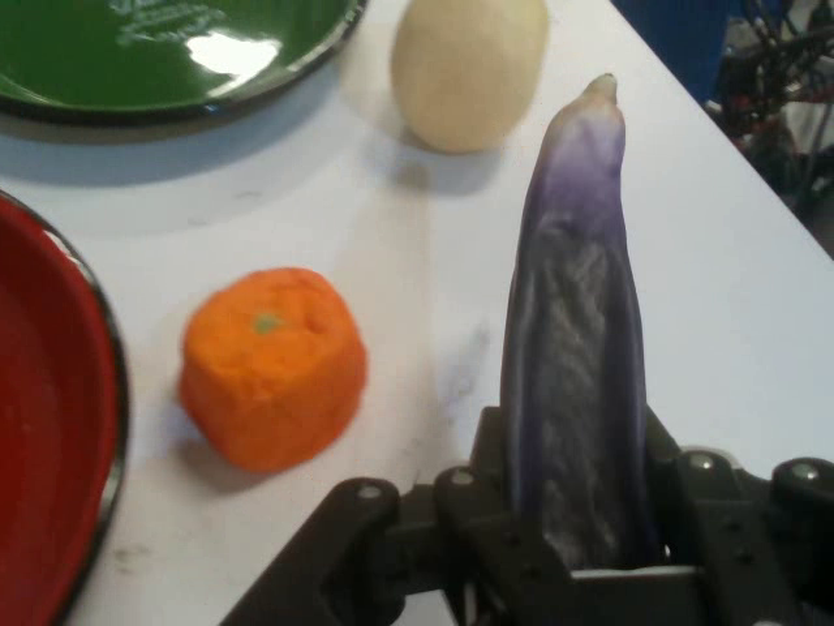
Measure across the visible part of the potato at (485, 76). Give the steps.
True size ≈ 6.4 cm
Opposite edges: (390, 76), (540, 76)
Size in pixels = 540 − 390 = 150 px
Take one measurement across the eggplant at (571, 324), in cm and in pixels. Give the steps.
True size ≈ 2.9 cm
Opposite edges: (506, 331), (640, 318)
Size in pixels = √((640 − 506)² + (331 − 318)²) = 135 px
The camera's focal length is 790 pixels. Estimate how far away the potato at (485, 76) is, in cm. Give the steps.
Depth = focal length × true size / size in pixels = 790 × 6.4 / 150 = 33.7 cm
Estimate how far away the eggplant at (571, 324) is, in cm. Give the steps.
Depth = focal length × true size / size in pixels = 790 × 2.9 / 135 = 17.0 cm
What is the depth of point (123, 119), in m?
0.320
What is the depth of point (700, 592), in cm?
10.6
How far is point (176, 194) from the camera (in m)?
0.336
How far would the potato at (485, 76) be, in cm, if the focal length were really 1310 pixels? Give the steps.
Depth = focal length × true size / size in pixels = 1310 × 6.4 / 150 = 55.9 cm
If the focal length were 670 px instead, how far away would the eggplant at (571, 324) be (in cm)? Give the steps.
Depth = focal length × true size / size in pixels = 670 × 2.9 / 135 = 14.4 cm
